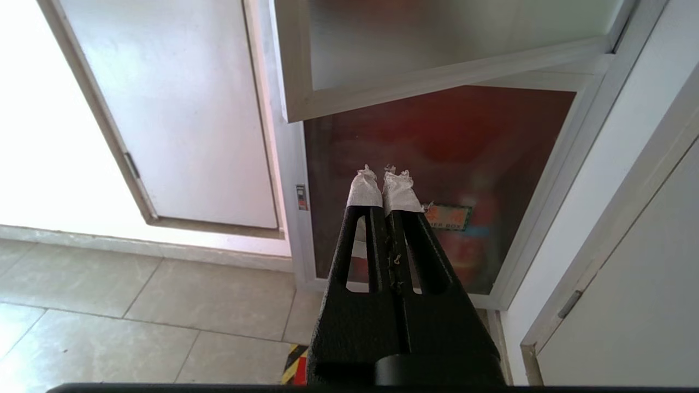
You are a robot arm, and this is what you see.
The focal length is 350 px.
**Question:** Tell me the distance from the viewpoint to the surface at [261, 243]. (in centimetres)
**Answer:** Measured from the camera, the surface at [261, 243] is 137.8 centimetres away.

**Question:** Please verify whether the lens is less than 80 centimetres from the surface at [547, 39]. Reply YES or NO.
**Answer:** YES

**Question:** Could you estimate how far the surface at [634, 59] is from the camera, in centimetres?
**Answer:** From the viewpoint of this photo, the surface at [634, 59] is 59.6 centimetres away.

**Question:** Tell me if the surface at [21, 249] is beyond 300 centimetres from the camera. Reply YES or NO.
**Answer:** NO

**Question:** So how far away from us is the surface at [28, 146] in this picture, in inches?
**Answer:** In camera coordinates, the surface at [28, 146] has a depth of 48.0 inches.

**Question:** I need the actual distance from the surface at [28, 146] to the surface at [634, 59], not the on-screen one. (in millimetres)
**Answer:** As the crow flies, the surface at [28, 146] to the surface at [634, 59] is 1723 millimetres.

